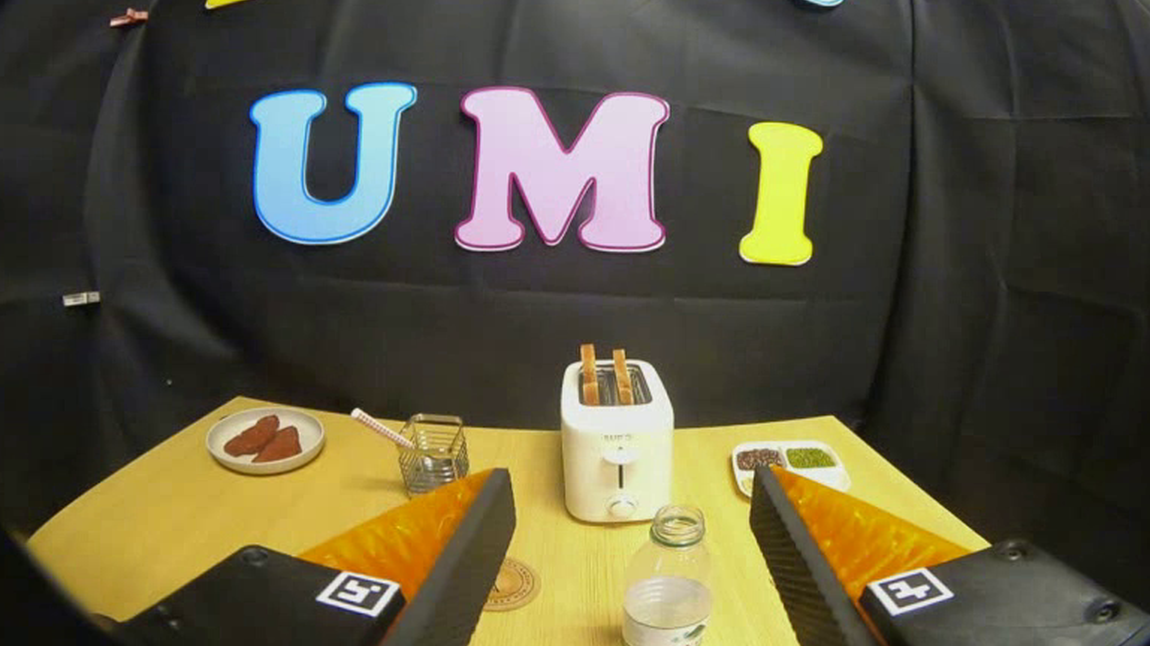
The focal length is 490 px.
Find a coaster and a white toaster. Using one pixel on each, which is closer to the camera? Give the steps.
Coaster: pixel (513, 583), depth ≈ 34.6 cm
White toaster: pixel (616, 440), depth ≈ 46.5 cm
Depths: 34.6 < 46.5
Answer: coaster
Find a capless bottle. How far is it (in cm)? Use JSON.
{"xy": [667, 601], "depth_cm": 21.6}
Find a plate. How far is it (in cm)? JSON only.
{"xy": [266, 440], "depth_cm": 53.2}
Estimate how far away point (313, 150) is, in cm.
67.6
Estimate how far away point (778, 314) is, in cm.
87.2
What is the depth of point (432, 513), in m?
0.108
